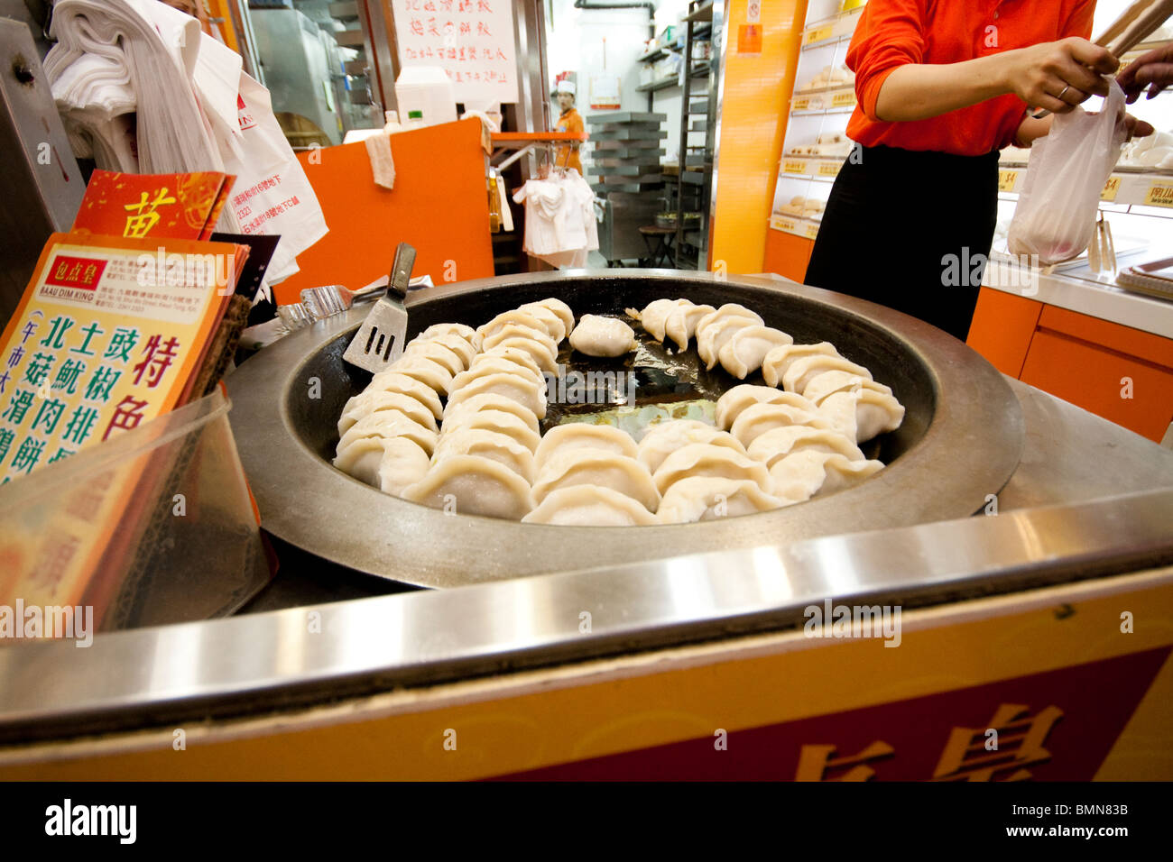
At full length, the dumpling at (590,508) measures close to 0.101 m.
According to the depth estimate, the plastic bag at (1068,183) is 0.818 m from the camera.
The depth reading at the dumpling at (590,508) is 0.511 m.
